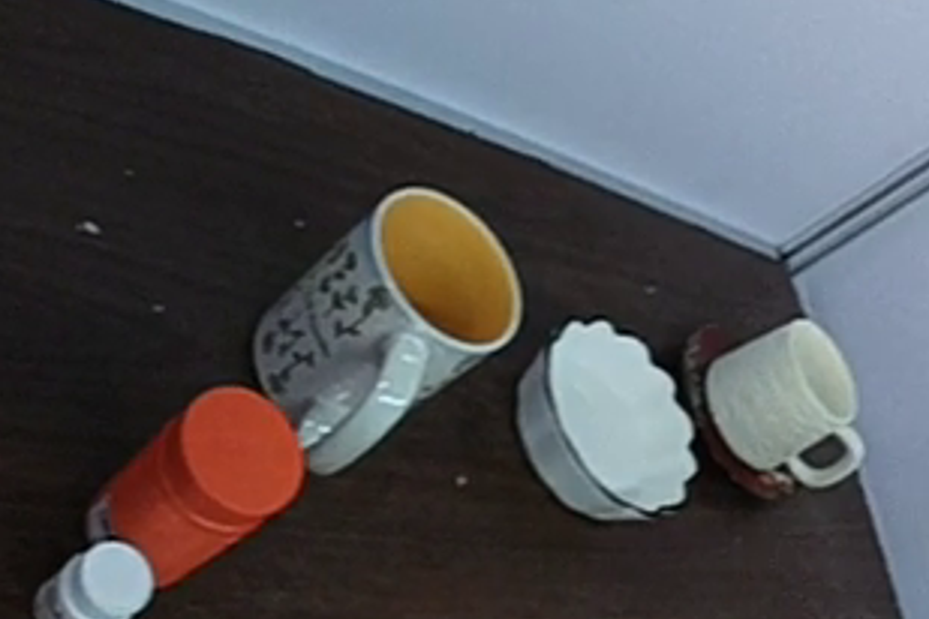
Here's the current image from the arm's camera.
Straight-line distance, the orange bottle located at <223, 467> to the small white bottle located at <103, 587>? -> 6.7 centimetres.
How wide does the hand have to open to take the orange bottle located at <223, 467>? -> 4.8 centimetres.
